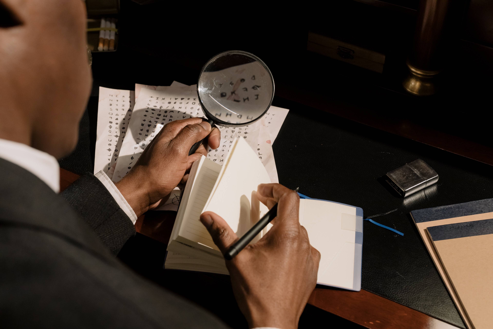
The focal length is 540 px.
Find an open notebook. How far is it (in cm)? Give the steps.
Pixel: (248, 209)
Opposite edges: (182, 201), (361, 245)
Span in the image = sqrt((361 - 182)^2 + (245 - 201)^2) = 184 px
Physical span ≈ 23.0 cm
Depth = focal length * physical span / span in the image = 540 * 23.0 / 184 = 67.5 cm
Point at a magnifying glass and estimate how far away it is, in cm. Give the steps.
Pixel: (234, 90)
Opposite edges: (189, 154), (257, 57)
Span in the image = sqrt((257 - 189)^2 + (154 - 57)^2) = 118 px
Physical span ≈ 17.2 cm
Depth = focal length * physical span / span in the image = 540 * 17.2 / 118 = 78.7 cm
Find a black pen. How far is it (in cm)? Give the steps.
Pixel: (252, 233)
Opposite edges: (225, 258), (298, 187)
Span in the image = sqrt((298 - 225)^2 + (258 - 187)^2) = 102 px
Physical span ≈ 11.4 cm
Depth = focal length * physical span / span in the image = 540 * 11.4 / 102 = 60.4 cm
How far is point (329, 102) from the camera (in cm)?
86.2
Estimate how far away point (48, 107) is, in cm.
48.2
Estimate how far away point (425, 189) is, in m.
0.749
